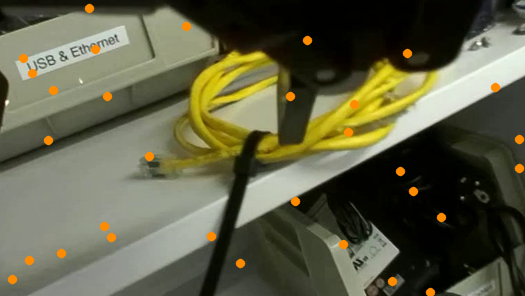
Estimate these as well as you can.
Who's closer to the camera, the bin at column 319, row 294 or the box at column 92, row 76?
the box

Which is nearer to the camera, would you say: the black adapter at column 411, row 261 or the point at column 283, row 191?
the point at column 283, row 191

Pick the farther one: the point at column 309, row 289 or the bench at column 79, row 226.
the point at column 309, row 289

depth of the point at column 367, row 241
about 468 mm

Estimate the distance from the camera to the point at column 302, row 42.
about 102 mm

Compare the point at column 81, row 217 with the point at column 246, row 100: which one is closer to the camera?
the point at column 81, row 217

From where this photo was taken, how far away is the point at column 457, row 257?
about 480 mm

